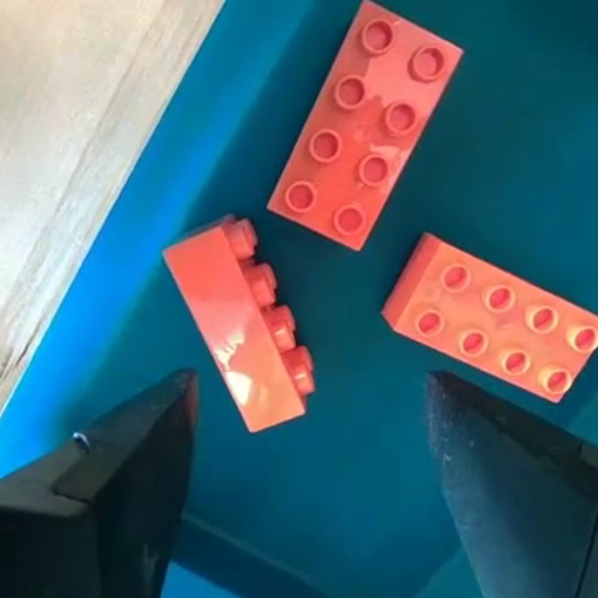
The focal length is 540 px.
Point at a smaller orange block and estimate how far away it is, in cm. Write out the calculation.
Pixel: (464, 308)
Edge pixels: (400, 277), (583, 365)
Span in pixels = sqrt((583 - 400)^2 + (365 - 277)^2) = 203 px
Physical span: about 6.5 cm
Depth = focal length * physical span / span in pixels = 540 * 6.5 / 203 = 17.3 cm
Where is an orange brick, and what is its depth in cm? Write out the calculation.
Pixel: (394, 65)
Edge pixels: (316, 103), (411, 151)
Span in pixels = sqrt((411 - 316)^2 + (151 - 103)^2) = 106 px
Physical span: about 3.1 cm
Depth = focal length * physical span / span in pixels = 540 * 3.1 / 106 = 15.8 cm
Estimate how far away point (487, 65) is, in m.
0.169
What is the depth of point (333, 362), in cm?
20.0
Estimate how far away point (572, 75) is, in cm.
16.9
